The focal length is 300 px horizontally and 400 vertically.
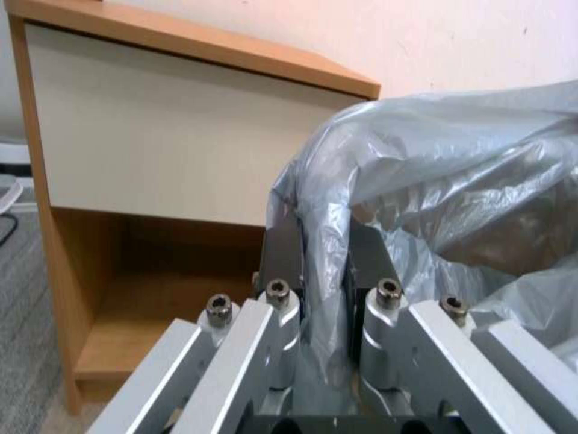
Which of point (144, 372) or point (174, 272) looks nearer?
point (144, 372)

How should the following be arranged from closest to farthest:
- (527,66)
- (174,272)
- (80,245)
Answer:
(80,245) → (174,272) → (527,66)

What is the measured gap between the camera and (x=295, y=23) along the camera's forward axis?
63.2 cm

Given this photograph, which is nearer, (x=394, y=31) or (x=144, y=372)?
(x=144, y=372)

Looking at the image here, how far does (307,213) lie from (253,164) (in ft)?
0.846

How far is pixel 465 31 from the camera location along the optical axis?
0.713m

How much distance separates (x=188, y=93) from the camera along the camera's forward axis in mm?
318

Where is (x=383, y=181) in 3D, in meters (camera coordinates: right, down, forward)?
(0.044, -0.012, 0.134)

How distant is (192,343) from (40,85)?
1.077 feet

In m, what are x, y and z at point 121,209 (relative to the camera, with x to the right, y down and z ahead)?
(-0.201, -0.006, 0.349)

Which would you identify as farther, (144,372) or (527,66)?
(527,66)

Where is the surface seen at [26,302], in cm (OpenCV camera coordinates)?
(-51.4, 12.9, 56.7)

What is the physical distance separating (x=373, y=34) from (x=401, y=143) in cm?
63.2

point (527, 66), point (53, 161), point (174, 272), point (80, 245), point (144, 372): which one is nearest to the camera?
point (144, 372)

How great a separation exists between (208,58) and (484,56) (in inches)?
30.23

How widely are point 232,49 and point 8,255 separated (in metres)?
0.696

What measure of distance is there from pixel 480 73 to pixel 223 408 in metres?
0.927

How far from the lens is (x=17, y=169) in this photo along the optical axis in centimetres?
83.8

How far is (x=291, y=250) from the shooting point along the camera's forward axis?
0.107 meters

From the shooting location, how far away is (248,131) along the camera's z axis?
345 millimetres

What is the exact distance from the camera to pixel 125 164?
1.087ft

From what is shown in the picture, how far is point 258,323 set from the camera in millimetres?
77

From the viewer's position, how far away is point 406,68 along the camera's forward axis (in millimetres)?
716
